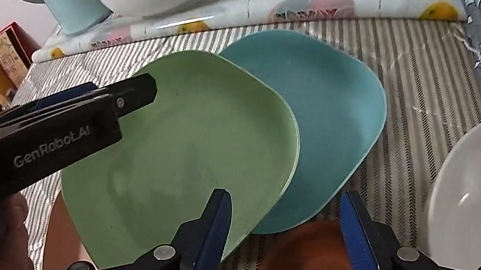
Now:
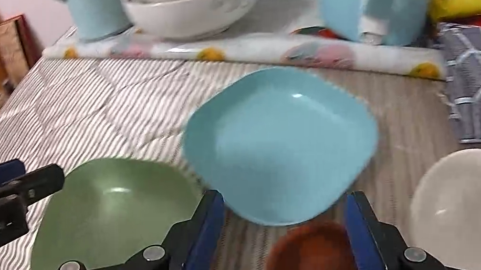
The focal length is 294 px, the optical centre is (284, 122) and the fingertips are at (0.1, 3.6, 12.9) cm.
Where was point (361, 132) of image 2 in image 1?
[369, 97]
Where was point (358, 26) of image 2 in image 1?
out of view
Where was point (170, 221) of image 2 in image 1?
[178, 220]
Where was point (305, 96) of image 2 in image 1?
[301, 62]
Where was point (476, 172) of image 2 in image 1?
out of view
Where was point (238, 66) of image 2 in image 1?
[223, 34]
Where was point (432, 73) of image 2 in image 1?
[448, 14]
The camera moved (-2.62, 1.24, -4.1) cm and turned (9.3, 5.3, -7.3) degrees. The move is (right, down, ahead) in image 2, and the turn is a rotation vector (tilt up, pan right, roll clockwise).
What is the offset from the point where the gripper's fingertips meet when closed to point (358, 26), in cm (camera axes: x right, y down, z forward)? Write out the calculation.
Same point in image 1: out of view, so can't triangulate
Depth by eye: about 32.4 cm
Right of the camera: about 8.6 cm
Down from the camera: about -11.3 cm
Offset = (right, down, depth) - fingertips = (8.6, -11.3, 32.4) - (0.1, 3.6, 12.9) = (8.5, -14.9, 19.5) cm
Is that point where the fingertips would close? no
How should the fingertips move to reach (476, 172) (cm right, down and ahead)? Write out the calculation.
Same point in image 1: out of view, so can't triangulate
Depth by eye: about 17.7 cm
Right of the camera: about 13.9 cm
Down from the camera: about 3.6 cm
Offset = (right, down, depth) - fingertips = (13.9, 3.6, 17.7) - (0.1, 3.6, 12.9) = (13.8, 0.0, 4.8) cm
Is that point where the fingertips would close? no
